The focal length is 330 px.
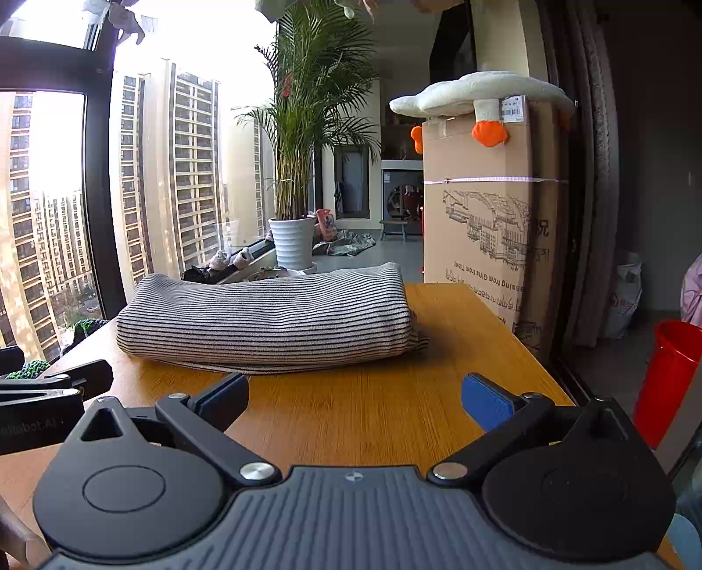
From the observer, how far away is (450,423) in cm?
21.0

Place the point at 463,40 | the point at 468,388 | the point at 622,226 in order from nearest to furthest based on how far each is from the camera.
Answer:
the point at 468,388, the point at 622,226, the point at 463,40

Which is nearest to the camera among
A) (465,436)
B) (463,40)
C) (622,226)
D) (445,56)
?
(465,436)

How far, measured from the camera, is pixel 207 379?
0.864ft

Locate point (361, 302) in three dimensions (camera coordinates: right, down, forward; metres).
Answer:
(0.006, 0.004, 0.270)

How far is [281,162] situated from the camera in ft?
6.738

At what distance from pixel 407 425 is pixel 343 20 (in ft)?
7.613

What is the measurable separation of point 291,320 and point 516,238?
2.043 feet

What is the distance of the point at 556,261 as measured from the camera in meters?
0.705

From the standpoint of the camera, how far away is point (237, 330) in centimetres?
25.9

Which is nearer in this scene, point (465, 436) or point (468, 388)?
point (468, 388)

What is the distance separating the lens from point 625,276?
3.592ft

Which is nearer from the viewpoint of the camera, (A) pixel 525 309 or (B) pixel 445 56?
(A) pixel 525 309

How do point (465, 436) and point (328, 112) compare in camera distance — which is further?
point (328, 112)

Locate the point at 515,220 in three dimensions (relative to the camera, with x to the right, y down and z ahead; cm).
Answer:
(37.3, -17.8, 67.8)

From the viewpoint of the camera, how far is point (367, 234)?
3.740 metres

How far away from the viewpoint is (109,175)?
2.654 ft

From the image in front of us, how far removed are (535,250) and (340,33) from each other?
2022 millimetres

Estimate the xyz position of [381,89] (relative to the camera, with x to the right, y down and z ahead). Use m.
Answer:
(0.350, -2.648, 3.553)

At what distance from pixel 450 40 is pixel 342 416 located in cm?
377.6

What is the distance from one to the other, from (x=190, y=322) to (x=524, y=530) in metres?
0.282

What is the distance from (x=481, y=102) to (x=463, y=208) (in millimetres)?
312

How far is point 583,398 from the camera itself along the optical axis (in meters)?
0.836
